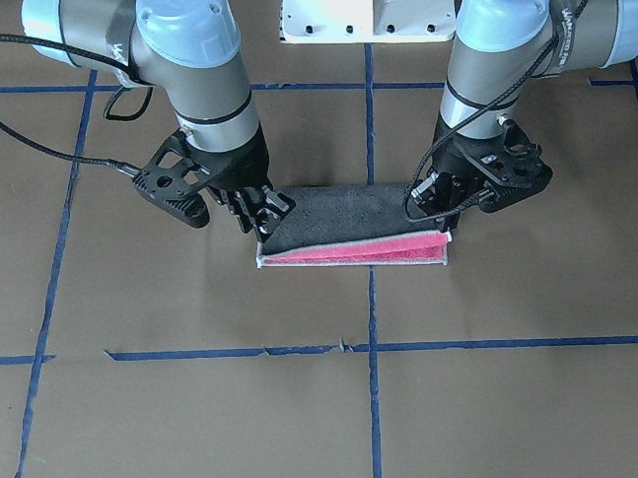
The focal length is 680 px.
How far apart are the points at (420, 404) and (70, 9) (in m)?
0.54
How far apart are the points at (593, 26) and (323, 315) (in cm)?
45.3
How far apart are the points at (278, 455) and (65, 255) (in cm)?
37.8
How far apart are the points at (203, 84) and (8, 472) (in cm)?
49.7
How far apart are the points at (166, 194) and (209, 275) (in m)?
0.23
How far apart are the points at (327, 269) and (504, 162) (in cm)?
29.5
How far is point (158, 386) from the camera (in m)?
0.81
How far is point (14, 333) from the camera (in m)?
0.82
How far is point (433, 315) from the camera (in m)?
0.85
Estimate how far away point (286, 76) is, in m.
0.99
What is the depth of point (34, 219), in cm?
88.3
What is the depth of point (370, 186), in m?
0.91
